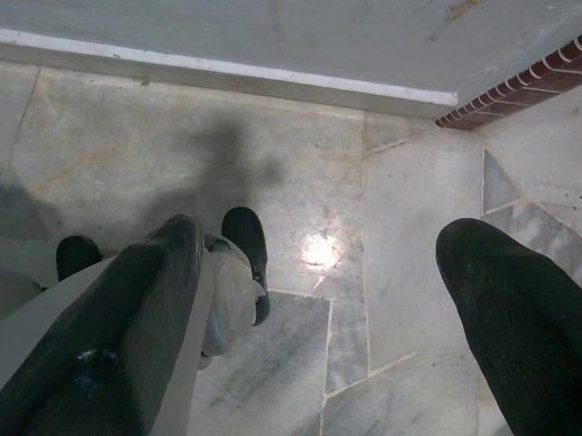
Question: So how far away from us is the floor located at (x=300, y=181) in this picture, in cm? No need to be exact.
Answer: 63 cm

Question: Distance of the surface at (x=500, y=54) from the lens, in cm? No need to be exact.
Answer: 40 cm

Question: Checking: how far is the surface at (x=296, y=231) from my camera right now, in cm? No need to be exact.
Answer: 63 cm

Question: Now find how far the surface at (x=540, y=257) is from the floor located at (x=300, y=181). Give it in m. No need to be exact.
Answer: 0.57 m

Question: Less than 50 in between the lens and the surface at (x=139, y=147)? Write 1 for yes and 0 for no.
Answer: 1

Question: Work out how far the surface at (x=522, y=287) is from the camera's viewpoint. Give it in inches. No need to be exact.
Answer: 3 in

